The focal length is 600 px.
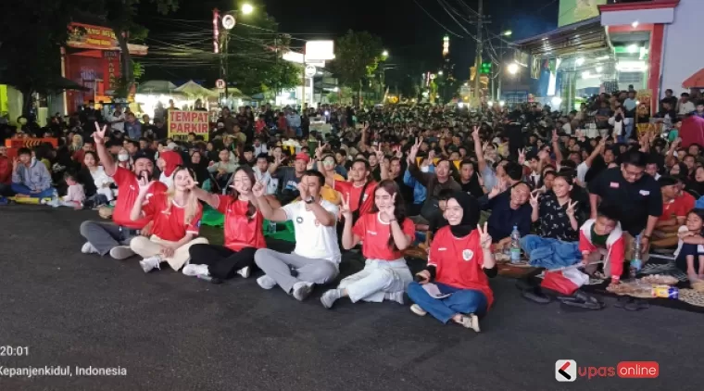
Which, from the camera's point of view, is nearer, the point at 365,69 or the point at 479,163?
the point at 479,163

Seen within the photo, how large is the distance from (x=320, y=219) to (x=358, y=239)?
1.41ft

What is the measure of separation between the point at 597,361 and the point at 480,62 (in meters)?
28.2

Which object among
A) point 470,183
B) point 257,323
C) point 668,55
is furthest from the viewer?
point 668,55

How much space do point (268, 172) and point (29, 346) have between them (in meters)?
5.82

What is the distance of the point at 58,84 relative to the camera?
2147 centimetres

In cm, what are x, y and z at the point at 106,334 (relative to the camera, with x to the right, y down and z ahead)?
(-201, 113, 490)

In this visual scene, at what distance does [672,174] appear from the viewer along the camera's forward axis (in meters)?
9.41

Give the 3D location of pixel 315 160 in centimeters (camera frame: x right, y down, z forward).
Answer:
(-60, -57, 977)

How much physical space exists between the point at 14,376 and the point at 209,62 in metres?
39.4

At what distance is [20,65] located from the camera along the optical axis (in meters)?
18.5

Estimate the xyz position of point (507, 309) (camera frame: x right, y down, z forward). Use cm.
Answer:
(148, 109, 571)

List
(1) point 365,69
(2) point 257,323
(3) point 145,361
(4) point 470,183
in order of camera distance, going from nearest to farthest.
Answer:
(3) point 145,361 → (2) point 257,323 → (4) point 470,183 → (1) point 365,69

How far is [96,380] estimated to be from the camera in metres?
4.12

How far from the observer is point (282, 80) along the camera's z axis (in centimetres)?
4103

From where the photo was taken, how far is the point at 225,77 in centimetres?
2919

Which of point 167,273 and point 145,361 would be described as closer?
point 145,361

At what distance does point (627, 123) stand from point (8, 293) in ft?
47.2

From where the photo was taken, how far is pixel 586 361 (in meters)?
4.56

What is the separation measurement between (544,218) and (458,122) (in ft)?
48.4

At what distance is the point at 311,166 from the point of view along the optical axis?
367 inches

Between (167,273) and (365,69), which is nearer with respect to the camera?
(167,273)

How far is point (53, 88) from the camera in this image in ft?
69.8
